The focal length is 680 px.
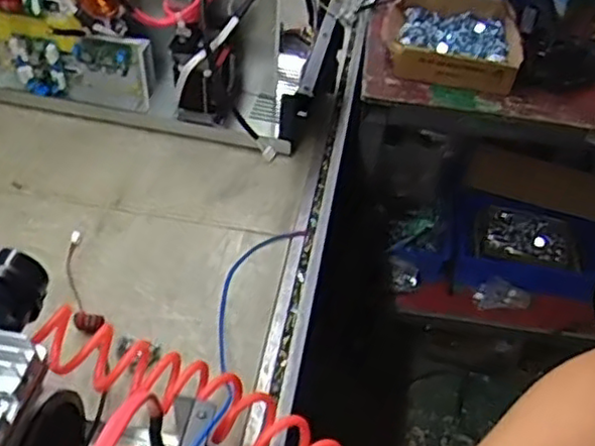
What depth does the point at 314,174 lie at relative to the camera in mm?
908

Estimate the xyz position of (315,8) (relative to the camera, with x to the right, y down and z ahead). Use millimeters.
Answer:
(26, -315, 986)

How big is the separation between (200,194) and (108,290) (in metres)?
0.182

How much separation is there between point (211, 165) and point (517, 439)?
598mm

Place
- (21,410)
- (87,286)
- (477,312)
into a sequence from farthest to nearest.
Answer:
(477,312) → (87,286) → (21,410)

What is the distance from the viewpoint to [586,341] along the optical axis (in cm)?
130.0

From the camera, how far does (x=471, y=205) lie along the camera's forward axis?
1393 millimetres

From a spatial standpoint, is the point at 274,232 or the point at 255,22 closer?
the point at 274,232

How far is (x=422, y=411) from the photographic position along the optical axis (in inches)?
57.04

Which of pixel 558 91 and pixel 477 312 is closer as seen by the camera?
pixel 558 91

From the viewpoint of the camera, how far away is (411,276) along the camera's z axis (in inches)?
51.94

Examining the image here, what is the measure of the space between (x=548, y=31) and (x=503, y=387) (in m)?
0.789

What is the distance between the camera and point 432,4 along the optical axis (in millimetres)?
1119

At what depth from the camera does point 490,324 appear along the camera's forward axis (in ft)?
4.282

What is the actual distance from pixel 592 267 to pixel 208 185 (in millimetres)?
822

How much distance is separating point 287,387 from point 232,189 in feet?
0.979

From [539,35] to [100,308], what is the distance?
2.512ft

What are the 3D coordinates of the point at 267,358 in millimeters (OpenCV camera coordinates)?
(-30, 139, 698)

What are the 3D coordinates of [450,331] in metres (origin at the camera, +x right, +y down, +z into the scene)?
(0.308, 0.218, 1.355)

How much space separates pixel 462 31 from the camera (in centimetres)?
108.8

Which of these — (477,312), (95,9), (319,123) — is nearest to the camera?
(95,9)

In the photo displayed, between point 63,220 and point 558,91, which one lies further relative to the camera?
point 558,91

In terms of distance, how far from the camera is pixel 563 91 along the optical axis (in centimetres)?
99.8
